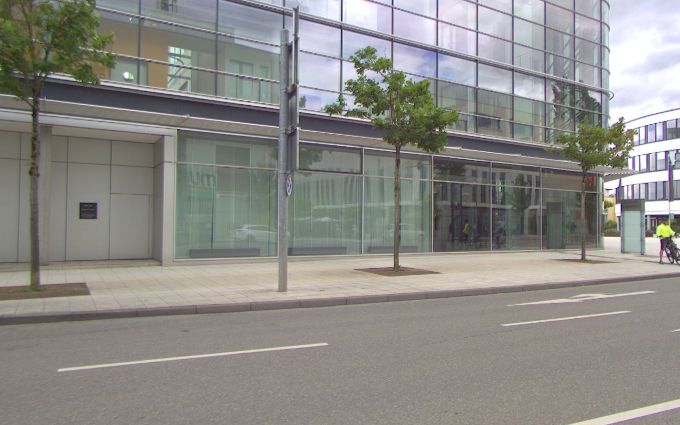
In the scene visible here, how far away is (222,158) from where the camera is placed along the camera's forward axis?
16551 millimetres

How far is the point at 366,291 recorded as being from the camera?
10258mm

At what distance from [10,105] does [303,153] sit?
922 cm

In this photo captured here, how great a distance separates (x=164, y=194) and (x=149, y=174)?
1.97 metres

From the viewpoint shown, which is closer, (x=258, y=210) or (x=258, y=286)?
(x=258, y=286)

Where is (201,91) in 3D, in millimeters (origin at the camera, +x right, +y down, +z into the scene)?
(-4501, -3765, 15531)

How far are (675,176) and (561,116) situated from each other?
49.4 ft

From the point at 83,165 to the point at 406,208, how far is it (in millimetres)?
12414

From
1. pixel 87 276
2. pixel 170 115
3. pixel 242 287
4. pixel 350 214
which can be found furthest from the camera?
pixel 350 214

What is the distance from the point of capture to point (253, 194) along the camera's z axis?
56.6 ft

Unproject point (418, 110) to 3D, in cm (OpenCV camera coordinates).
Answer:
(230, -291, 1432)

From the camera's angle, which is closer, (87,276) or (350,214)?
(87,276)

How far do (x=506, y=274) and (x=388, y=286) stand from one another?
4281 millimetres

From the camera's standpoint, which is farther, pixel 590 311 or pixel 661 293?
pixel 661 293

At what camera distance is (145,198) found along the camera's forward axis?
16.6 metres

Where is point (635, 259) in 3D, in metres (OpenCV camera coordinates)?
(11.63, 1.76, 19.24)

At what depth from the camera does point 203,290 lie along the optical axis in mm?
9875

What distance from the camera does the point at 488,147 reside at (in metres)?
20.4

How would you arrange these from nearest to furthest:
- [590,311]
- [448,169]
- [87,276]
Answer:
[590,311]
[87,276]
[448,169]

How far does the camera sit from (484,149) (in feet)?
67.3

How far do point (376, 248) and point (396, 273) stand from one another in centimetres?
620

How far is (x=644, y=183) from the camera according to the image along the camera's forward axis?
212 feet

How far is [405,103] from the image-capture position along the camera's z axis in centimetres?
1411
